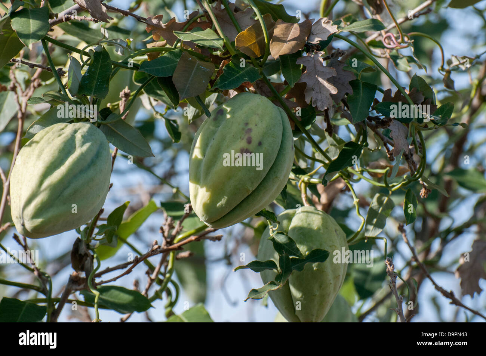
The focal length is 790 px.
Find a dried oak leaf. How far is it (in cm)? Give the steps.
Pixel: (317, 80)
Edges: (311, 53), (324, 109)
Span in the image = √((324 - 311)² + (109 - 53)²) = 57 px
True span ≈ 4.1 cm
Depth = focal length × true span / span in the image = 790 × 4.1 / 57 = 56.8 cm
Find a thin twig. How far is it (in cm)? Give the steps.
Pixel: (394, 288)
Edges: (387, 257), (403, 322)
Span in the image = √((403 - 387)² + (322 - 257)²) = 67 px
True span ≈ 4.9 cm
Depth = focal length × true span / span in the image = 790 × 4.9 / 67 = 57.8 cm
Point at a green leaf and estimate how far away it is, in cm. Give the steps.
Pixel: (119, 299)
Edges: (79, 292), (151, 304)
Span in the image = √((151 - 79)² + (304 - 292)²) = 73 px
True span ≈ 6.3 cm
Depth = focal length × true span / span in the image = 790 × 6.3 / 73 = 68.2 cm
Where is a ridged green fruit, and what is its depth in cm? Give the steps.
Pixel: (224, 173)
Edges: (210, 226), (267, 98)
Span in the image = √((267 - 210)² + (226 - 98)²) = 140 px
True span ≈ 9.4 cm
Depth = focal length × true span / span in the image = 790 × 9.4 / 140 = 53.0 cm
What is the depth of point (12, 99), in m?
0.782
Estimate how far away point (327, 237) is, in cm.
61.7
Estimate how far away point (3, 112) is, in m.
0.776
